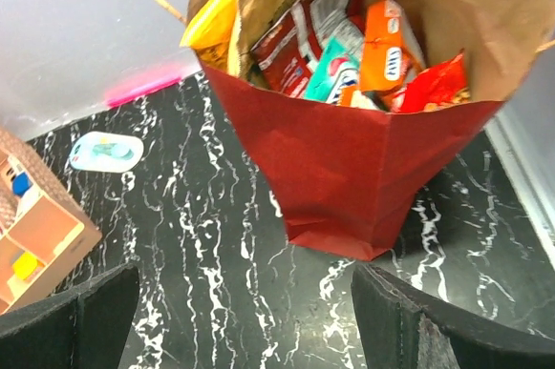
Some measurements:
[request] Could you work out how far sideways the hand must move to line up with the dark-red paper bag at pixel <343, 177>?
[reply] 78 mm to the right.
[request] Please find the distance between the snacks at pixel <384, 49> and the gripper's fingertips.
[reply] 348 mm.
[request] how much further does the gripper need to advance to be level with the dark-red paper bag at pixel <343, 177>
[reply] 159 mm.
